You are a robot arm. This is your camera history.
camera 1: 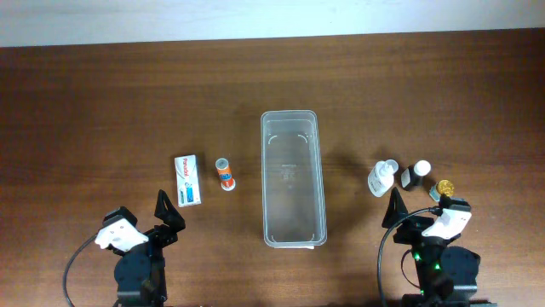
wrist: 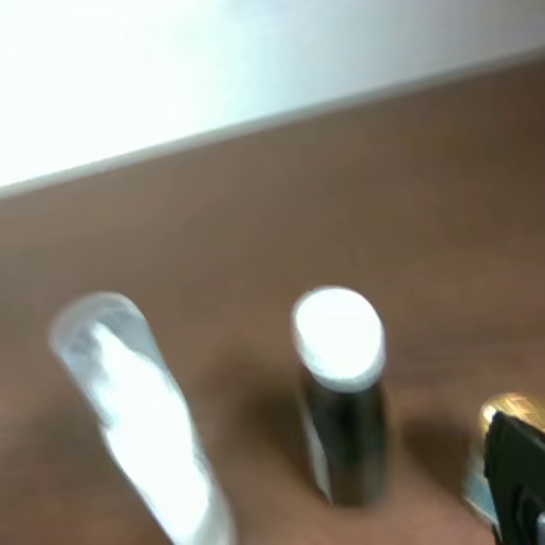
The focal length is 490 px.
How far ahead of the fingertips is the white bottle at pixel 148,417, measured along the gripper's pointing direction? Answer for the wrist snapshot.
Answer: about 5.9 cm
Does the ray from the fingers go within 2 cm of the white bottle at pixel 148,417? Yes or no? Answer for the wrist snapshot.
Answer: no
